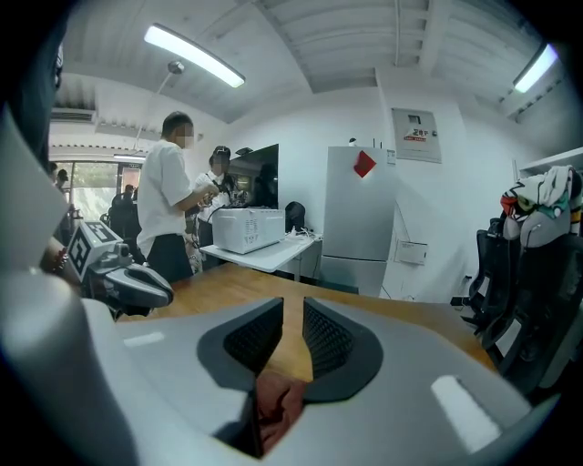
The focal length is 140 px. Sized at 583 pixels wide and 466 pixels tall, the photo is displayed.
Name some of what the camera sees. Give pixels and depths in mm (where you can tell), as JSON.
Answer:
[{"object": "fridge", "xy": [360, 214], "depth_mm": 930}, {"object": "cloth", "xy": [273, 405]}]

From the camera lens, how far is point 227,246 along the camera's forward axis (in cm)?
77.4

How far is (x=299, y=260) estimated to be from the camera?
1.686m

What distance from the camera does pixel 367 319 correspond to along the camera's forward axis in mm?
69

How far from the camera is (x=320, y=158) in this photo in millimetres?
1460

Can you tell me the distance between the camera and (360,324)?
0.064 m

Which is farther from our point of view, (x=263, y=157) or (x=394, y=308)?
(x=263, y=157)

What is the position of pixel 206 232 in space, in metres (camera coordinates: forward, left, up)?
(1.049, 0.726, -0.013)

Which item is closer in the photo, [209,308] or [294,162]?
[209,308]

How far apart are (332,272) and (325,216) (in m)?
0.456

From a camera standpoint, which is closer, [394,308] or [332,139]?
[394,308]

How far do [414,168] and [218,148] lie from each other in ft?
6.095

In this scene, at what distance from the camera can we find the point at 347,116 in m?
1.203

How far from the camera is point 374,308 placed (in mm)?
355

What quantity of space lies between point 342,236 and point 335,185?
38.1 centimetres

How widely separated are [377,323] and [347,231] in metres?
0.984

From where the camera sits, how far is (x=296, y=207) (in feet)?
4.757

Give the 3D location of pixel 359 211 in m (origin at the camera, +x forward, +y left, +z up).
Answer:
(0.930, -0.485, 0.140)
